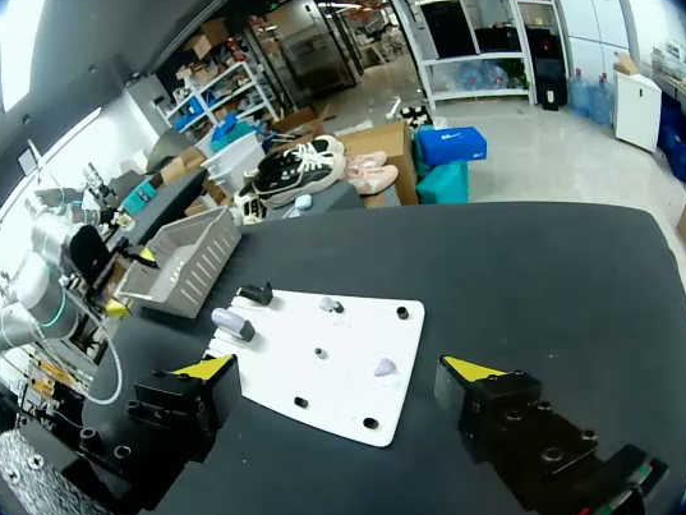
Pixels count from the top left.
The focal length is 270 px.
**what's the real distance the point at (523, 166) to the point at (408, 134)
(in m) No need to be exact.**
0.9

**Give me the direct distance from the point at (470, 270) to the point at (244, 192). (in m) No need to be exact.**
0.8

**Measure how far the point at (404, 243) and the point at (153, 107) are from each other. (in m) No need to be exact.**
5.6

